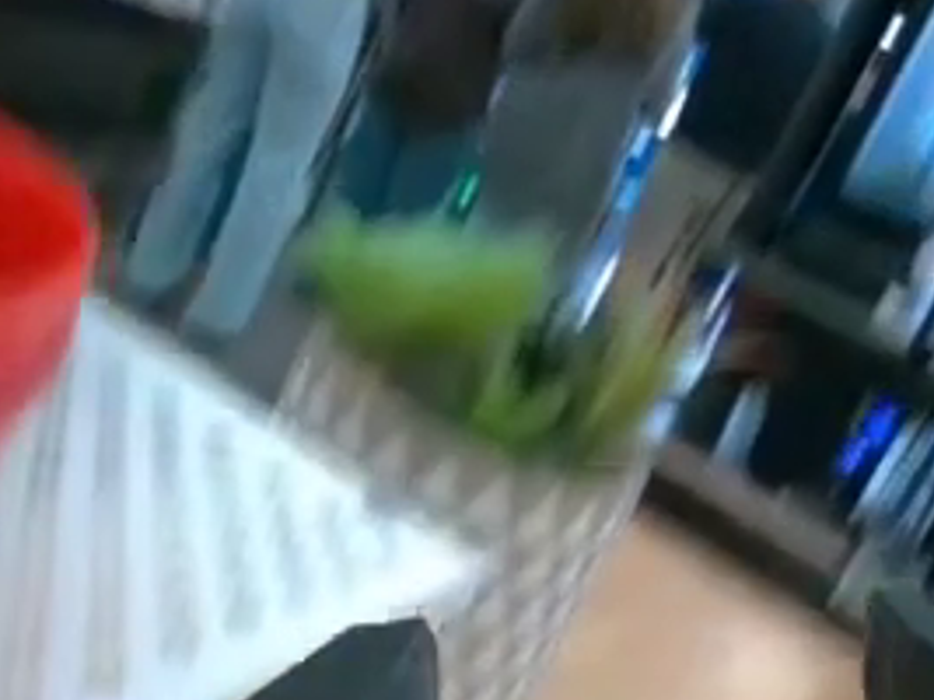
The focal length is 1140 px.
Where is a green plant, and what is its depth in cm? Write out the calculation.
Position in the image: (432, 285)
Edges: (322, 222), (645, 424)
Size in the image = √((645 − 322)² + (424 − 222)²) = 381 px
Real size ≈ 13.5 cm
Distance from the camera = focal length × real size / size in the image = 1140 × 13.5 / 381 = 40.4 cm
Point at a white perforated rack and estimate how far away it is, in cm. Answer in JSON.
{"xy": [166, 547], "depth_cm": 19.7}
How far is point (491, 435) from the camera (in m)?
0.36
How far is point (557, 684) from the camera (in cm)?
50.2
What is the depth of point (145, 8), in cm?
19.7
